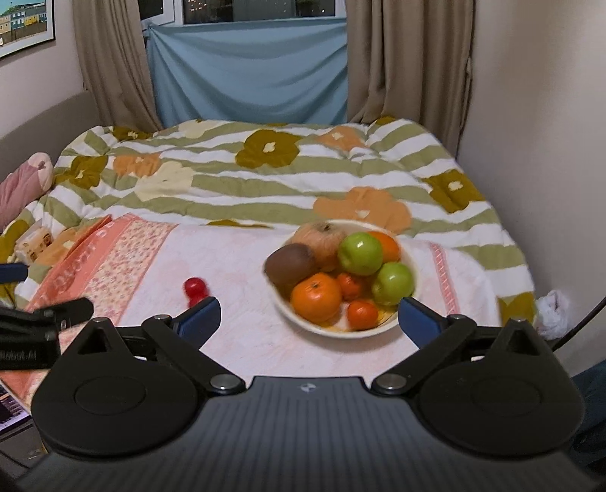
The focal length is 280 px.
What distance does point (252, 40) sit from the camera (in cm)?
121.3

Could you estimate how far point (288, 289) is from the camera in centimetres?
33.1

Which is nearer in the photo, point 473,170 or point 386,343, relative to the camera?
point 386,343

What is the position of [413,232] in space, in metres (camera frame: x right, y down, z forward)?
(0.287, -0.006, 0.726)

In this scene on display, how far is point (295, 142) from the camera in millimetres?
1001

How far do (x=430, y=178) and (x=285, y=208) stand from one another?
0.542 metres

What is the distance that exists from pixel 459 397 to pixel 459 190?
92.7 centimetres

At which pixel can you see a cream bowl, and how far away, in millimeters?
(386, 327), 285 millimeters

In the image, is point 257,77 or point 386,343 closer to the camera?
point 386,343

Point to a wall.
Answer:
(538, 114)

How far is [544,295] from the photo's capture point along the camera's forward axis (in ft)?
2.235

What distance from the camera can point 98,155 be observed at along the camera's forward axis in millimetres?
1037

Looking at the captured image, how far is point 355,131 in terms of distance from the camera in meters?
1.222

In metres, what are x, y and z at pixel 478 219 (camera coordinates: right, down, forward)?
(0.486, -0.042, 0.691)

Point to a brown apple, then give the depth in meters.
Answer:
(322, 238), 0.346 meters

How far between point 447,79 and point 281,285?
1.365 metres

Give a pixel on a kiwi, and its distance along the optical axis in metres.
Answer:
(291, 264), 0.314 metres

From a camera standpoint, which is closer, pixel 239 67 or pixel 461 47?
pixel 461 47

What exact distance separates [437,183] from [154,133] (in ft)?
4.769

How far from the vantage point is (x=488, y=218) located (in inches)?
26.76

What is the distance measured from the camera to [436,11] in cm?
89.7
